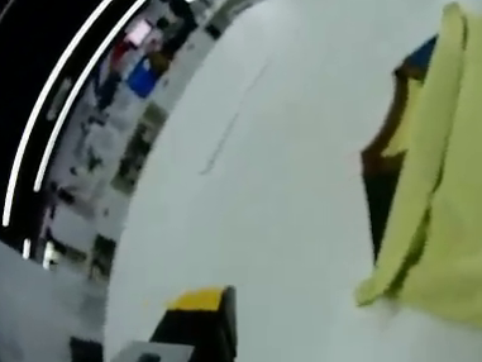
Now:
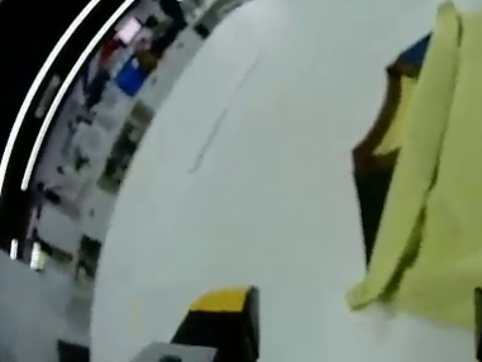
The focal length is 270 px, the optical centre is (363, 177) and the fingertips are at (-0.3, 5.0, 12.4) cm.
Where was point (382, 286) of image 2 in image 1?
[388, 283]
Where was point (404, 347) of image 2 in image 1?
[410, 344]
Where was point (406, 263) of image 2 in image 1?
[411, 262]
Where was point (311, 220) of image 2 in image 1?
[321, 220]
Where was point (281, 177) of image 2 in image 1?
[292, 179]
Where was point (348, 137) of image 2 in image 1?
[356, 139]
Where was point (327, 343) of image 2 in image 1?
[334, 338]
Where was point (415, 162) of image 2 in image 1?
[420, 165]
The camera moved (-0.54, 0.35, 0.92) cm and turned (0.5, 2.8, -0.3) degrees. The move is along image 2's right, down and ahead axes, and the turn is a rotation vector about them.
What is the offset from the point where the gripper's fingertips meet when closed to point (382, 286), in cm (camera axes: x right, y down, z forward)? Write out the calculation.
Same point in image 1: (388, 283)
Lens distortion: small
Without the rotation = (388, 283) rotated by (-0.5, -2.8, 0.3) degrees = (374, 285)
Shift in x = 374 − 382 = -8 px, too small to triangulate
Depth by eye ≈ 19.6 cm
Right of the camera ≈ 1.5 cm
Down from the camera ≈ 8.5 cm
Offset = (right, down, depth) − fingertips = (1.5, 8.5, 19.6) − (-0.3, 5.0, 12.4) = (1.8, 3.5, 7.2) cm
Is that point where the fingertips would close? no
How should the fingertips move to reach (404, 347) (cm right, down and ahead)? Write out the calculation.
Same point in image 1: (410, 344)
Lens distortion: too large to triangulate
Depth by eye ≈ 17.3 cm
Right of the camera ≈ 3.1 cm
Down from the camera ≈ 12.9 cm
Offset = (right, down, depth) − fingertips = (3.1, 12.9, 17.3) − (-0.3, 5.0, 12.4) = (3.4, 7.9, 4.9) cm
Is that point where the fingertips would close? no
